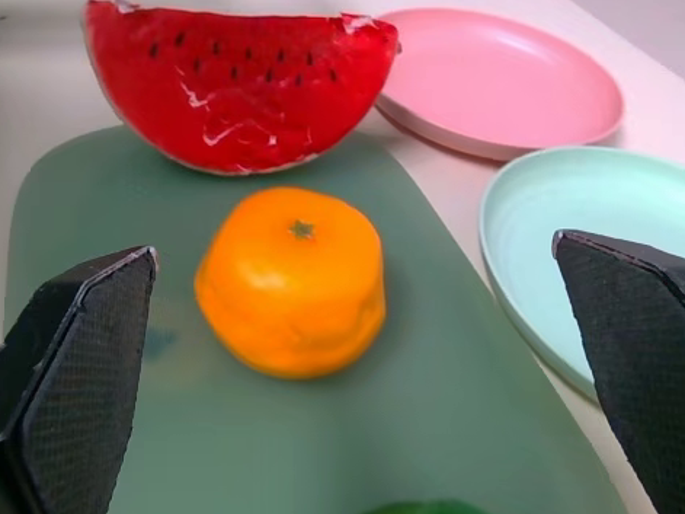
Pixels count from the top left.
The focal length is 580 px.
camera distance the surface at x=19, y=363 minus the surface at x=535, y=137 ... -31.6 centimetres
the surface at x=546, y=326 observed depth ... 26.3 centimetres
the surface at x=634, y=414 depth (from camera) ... 8.3 centimetres
